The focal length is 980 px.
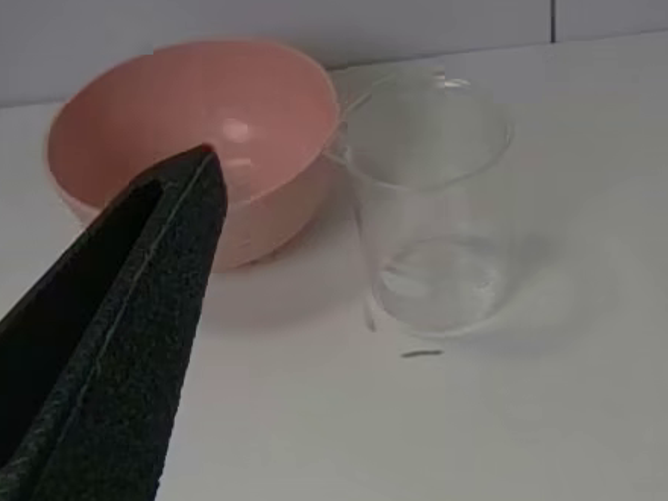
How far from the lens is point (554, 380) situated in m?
0.453

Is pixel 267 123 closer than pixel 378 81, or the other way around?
pixel 267 123

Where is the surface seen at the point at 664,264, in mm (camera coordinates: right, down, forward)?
(170, 8, 485)

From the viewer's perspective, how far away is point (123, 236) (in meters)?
0.109

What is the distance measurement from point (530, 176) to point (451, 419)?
0.160 metres

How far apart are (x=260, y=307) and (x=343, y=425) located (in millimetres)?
87

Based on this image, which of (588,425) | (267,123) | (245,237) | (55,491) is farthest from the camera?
(267,123)

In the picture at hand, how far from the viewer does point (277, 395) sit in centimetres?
47.9

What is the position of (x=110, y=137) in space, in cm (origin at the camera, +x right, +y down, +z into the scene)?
(-11.7, -6.2, 56.2)

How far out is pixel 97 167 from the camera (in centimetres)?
54.7

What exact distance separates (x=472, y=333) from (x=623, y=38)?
9.75 inches

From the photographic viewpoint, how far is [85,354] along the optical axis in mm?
92

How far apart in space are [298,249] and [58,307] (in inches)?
17.28

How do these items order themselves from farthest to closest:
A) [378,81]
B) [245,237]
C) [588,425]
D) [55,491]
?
[378,81], [245,237], [588,425], [55,491]

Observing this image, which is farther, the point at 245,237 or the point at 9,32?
the point at 9,32

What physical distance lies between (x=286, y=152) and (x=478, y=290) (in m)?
0.148

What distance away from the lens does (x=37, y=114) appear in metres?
0.643

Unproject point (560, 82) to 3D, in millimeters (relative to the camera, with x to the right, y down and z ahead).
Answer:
(140, -103, 587)

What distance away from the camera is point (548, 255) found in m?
0.502

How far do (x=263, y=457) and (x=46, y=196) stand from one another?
0.737 feet

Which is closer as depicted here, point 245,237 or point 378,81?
point 245,237

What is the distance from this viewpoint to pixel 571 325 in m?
0.472

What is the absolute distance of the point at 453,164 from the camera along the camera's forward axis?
49.4cm
